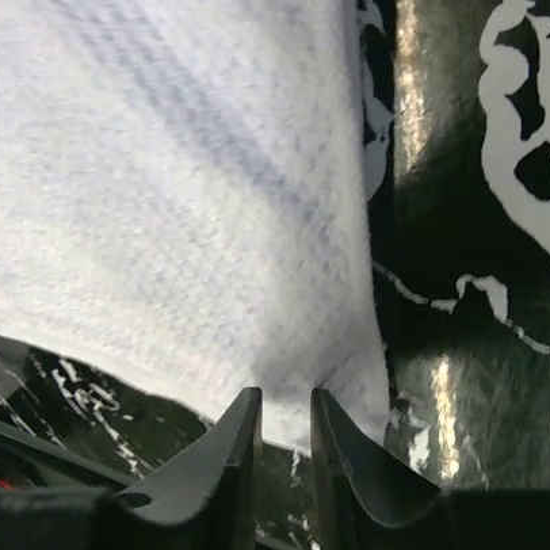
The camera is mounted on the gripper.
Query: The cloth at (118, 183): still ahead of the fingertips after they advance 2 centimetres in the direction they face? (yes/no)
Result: yes
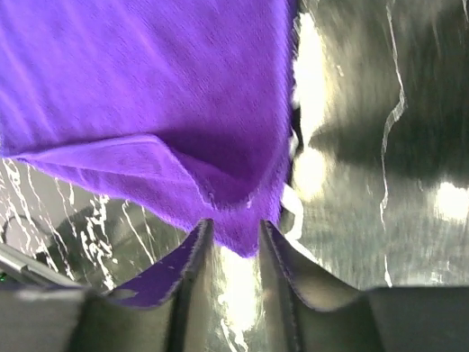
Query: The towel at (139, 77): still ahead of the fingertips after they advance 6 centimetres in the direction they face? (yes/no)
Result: yes
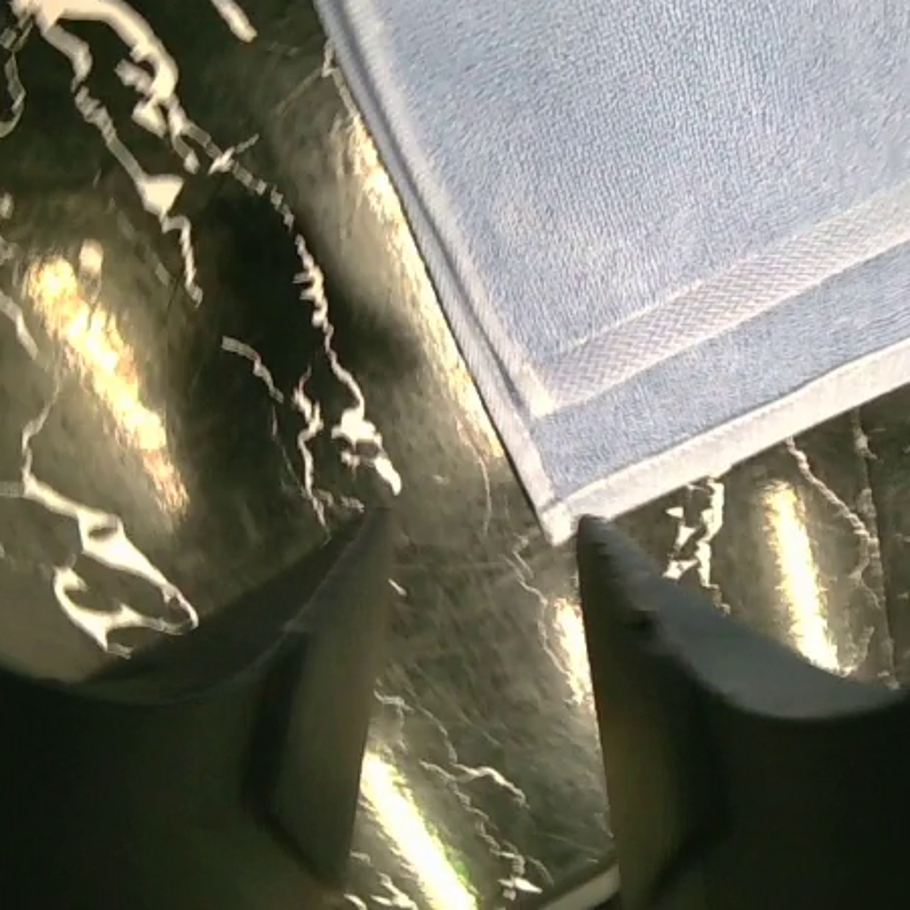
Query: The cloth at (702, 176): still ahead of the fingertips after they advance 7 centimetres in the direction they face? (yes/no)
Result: yes
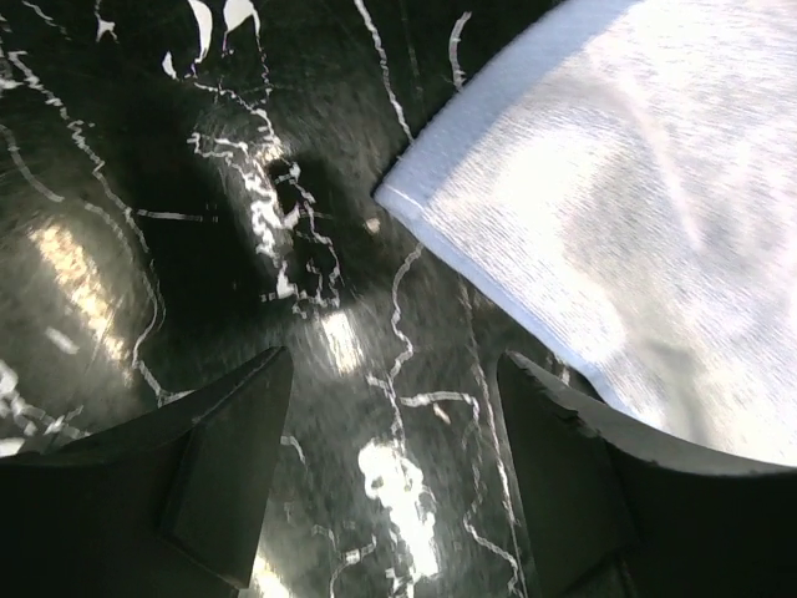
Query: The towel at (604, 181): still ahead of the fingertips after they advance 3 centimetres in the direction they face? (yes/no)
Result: yes
